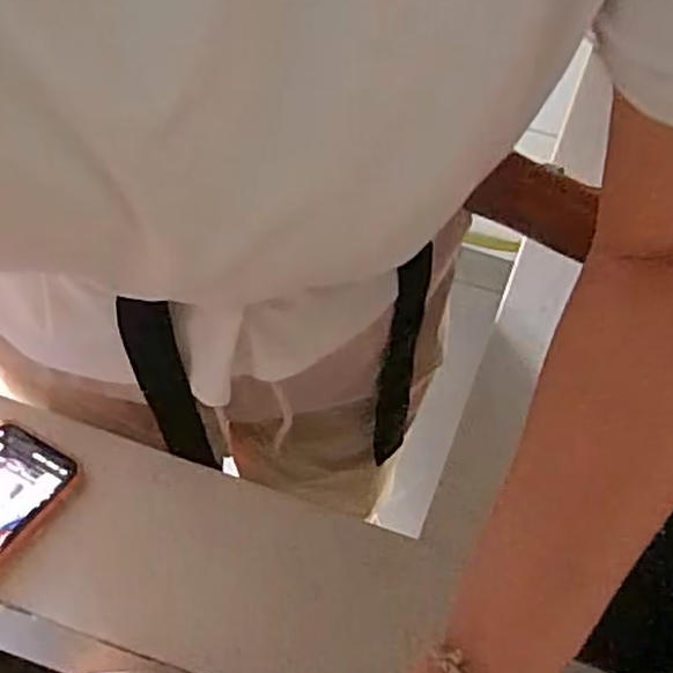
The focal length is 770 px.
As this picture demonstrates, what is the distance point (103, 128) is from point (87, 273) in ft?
0.24

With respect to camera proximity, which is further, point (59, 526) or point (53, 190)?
point (59, 526)

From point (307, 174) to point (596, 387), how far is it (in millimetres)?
143

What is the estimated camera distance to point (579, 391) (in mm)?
303

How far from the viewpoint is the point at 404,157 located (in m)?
0.24

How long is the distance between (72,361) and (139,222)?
229 mm

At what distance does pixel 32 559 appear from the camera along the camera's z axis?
1.461 feet

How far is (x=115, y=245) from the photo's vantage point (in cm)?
25.4

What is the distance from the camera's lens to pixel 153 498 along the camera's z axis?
49.3cm

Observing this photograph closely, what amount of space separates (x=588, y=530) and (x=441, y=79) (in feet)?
0.55

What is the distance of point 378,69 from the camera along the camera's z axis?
0.696 feet

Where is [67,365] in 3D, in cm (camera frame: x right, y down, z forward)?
(-15.6, 2.2, 45.0)

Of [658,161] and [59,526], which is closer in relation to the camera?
[658,161]

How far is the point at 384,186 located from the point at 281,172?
0.114 ft

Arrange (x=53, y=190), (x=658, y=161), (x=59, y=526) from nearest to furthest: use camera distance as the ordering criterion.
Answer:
(x=53, y=190) < (x=658, y=161) < (x=59, y=526)

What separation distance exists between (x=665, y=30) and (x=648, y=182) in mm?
77

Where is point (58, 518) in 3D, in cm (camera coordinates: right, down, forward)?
(-17.3, 11.6, 46.3)

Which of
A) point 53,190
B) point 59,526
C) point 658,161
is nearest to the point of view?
point 53,190

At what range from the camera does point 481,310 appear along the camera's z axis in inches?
32.60

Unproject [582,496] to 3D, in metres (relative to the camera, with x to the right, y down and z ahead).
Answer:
(0.095, 0.064, 0.288)

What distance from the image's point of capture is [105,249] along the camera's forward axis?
255 millimetres

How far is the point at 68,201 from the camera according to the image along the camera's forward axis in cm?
23.4

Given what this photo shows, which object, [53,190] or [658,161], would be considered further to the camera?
[658,161]
